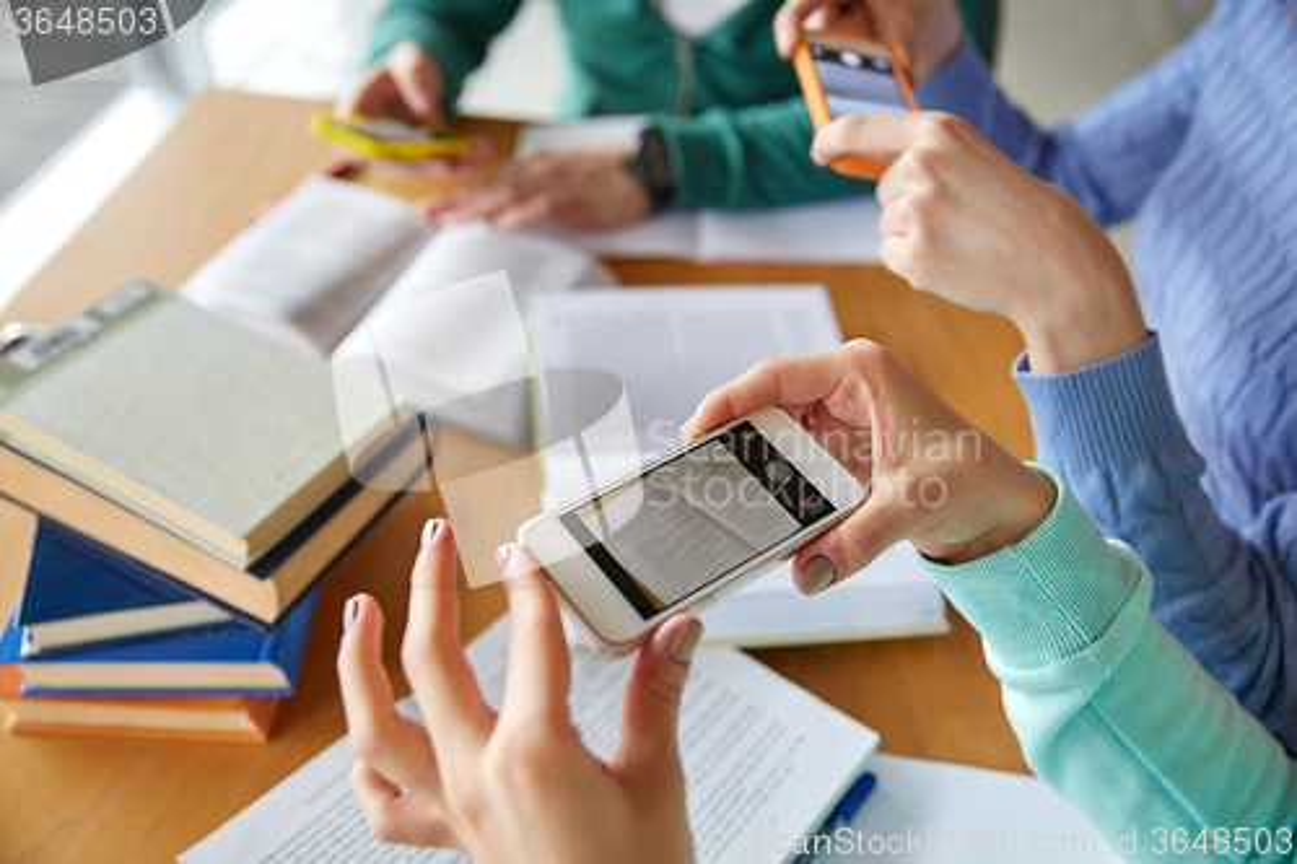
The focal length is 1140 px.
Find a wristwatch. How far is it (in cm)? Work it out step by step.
Location: (652, 167)
Edges: (644, 131), (662, 208)
Span in the image = √((662 - 644)² + (208 - 131)²) = 79 px
True span ≈ 6.1 cm
Distance = focal length · true span / span in the image = 1140 · 6.1 / 79 = 88.0 cm
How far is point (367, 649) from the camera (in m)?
0.427
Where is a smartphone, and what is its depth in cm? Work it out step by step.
Location: (688, 528)
Edges: (559, 590), (833, 460)
Span in the image = √((833 - 559)² + (590 - 460)²) = 303 px
True span ≈ 12.6 cm
Distance = focal length · true span / span in the image = 1140 · 12.6 / 303 = 47.4 cm
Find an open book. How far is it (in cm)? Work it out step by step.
Location: (395, 297)
Edges: (224, 250), (613, 281)
Span in the image = √((613 - 224)² + (281 - 250)²) = 390 px
True span ≈ 25.4 cm
Distance = focal length · true span / span in the image = 1140 · 25.4 / 390 = 74.2 cm
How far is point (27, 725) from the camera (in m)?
0.554
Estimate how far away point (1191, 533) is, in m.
0.579
